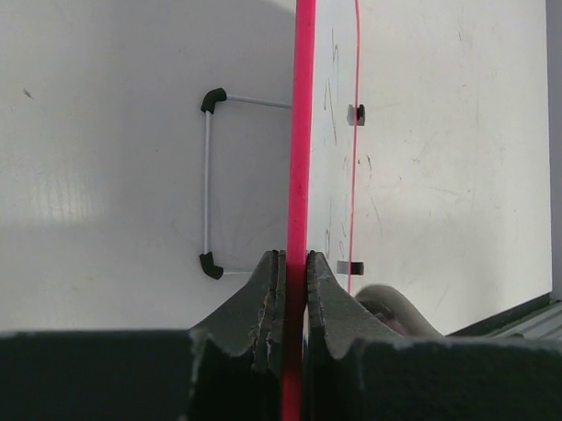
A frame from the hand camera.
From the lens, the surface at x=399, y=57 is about 45.7 cm away.
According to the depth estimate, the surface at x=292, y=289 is 11.2 cm from the camera.
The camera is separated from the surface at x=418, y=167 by 47.5 cm.
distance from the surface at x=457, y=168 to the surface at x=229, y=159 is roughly 32.9 cm
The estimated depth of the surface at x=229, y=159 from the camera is 34.3 cm.
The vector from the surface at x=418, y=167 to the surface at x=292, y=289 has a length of 40.4 cm.
